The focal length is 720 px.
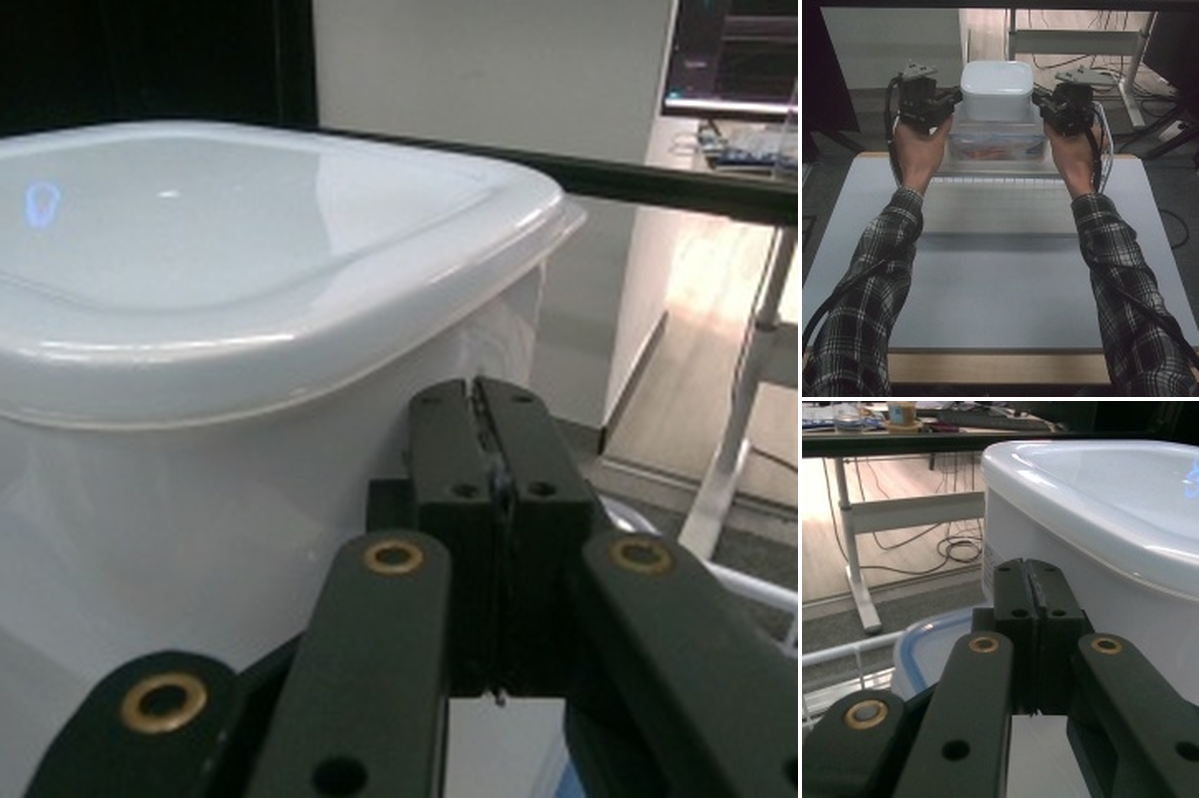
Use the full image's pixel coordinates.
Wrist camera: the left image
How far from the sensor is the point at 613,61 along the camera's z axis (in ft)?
4.336

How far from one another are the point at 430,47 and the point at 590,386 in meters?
0.803

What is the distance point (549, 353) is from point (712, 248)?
5.338 ft

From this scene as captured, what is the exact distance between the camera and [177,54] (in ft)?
4.502

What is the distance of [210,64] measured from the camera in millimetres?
1381

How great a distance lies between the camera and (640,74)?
1.316 m

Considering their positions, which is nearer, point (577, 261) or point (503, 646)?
point (503, 646)

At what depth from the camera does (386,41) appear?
1.470 m

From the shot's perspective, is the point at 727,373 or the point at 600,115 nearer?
the point at 600,115

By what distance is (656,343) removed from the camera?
216.9 cm

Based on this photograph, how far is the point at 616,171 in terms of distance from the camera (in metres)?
0.878

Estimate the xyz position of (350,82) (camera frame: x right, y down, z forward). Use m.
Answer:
(-0.102, -0.679, 1.542)

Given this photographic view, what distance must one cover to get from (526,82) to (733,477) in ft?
3.104

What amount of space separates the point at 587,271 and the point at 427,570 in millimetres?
1527

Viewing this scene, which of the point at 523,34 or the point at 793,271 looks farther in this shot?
the point at 793,271

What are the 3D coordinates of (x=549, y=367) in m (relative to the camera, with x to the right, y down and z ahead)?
(0.351, -0.073, 1.672)

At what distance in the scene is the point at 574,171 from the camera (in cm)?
89.9
